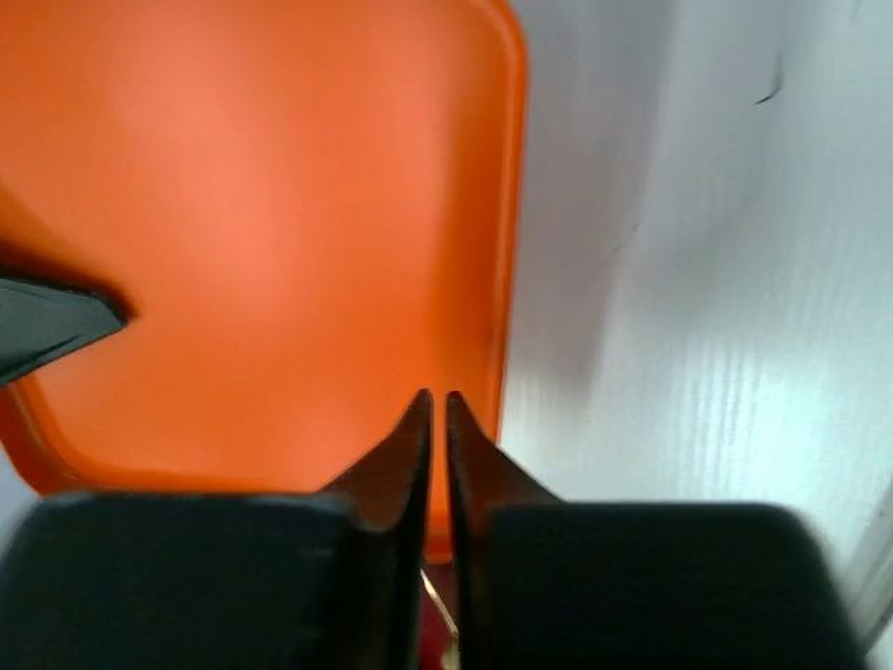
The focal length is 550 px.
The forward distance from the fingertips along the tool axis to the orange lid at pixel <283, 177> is 5.5 centimetres.
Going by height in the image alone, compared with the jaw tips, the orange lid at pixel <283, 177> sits higher.
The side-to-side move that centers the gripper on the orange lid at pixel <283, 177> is 4.5 centimetres to the left.
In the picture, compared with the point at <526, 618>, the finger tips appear higher.
